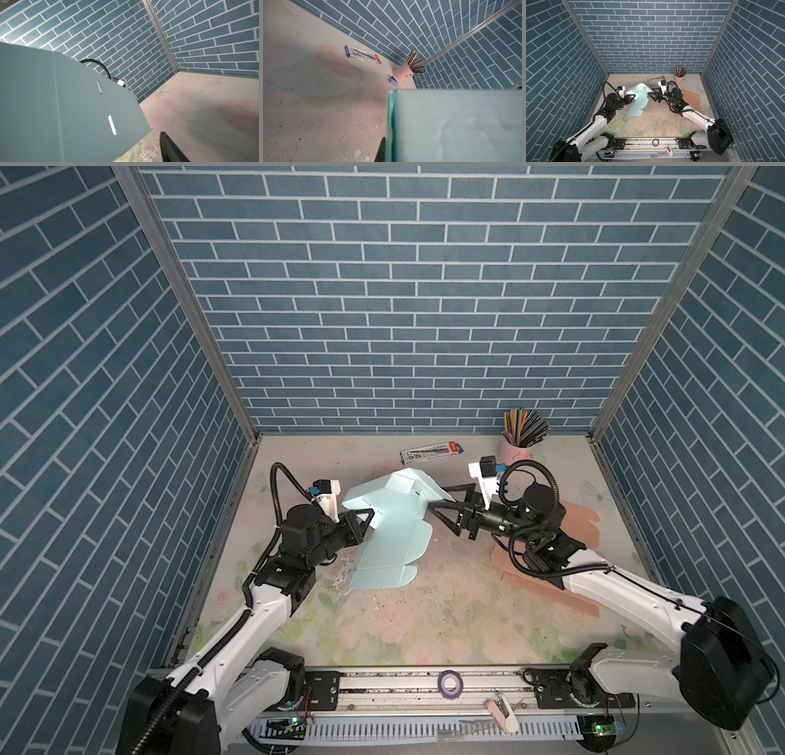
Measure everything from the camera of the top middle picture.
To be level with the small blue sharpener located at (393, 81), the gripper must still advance 42.3 centimeters.
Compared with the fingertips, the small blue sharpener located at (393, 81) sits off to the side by 3.4 centimeters to the right.
